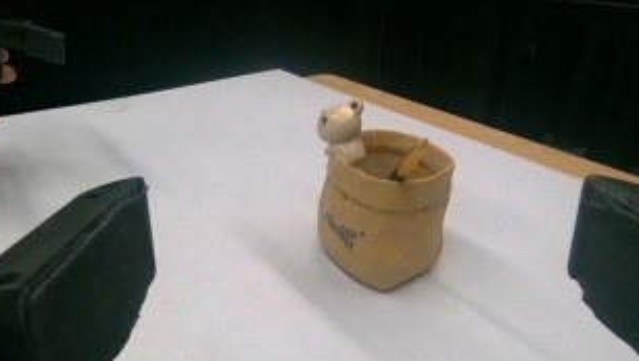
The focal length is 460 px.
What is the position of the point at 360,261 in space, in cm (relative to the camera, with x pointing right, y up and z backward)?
(2.4, -4.9, -27.5)

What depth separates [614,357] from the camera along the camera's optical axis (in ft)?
0.792

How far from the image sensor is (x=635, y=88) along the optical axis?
69.38 inches

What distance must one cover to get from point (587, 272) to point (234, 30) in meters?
1.251

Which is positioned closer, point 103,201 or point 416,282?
point 103,201

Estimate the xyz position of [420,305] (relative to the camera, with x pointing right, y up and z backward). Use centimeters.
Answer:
(6.0, -7.4, -27.2)

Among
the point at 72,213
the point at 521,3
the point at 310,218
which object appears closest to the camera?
the point at 72,213

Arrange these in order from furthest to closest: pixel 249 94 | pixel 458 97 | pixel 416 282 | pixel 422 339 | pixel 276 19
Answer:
1. pixel 458 97
2. pixel 276 19
3. pixel 249 94
4. pixel 416 282
5. pixel 422 339

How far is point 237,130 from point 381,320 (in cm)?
31.5

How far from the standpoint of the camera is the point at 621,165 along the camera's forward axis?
6.236 feet

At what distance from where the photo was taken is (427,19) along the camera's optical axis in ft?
5.326

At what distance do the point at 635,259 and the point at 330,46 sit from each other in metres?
1.507

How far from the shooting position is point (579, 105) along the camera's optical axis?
1.959 m

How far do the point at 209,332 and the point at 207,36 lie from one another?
3.469 feet

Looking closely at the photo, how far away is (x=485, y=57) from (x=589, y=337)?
1.465 metres

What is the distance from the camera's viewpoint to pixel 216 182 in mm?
404

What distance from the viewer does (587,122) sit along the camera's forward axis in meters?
1.945

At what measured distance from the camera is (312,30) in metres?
1.430

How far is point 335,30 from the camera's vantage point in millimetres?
1497

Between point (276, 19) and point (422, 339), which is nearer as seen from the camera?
point (422, 339)

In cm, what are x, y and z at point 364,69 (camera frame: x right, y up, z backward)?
(16.3, 40.4, -164.0)

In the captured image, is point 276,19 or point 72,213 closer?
point 72,213

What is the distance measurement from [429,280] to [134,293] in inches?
9.33
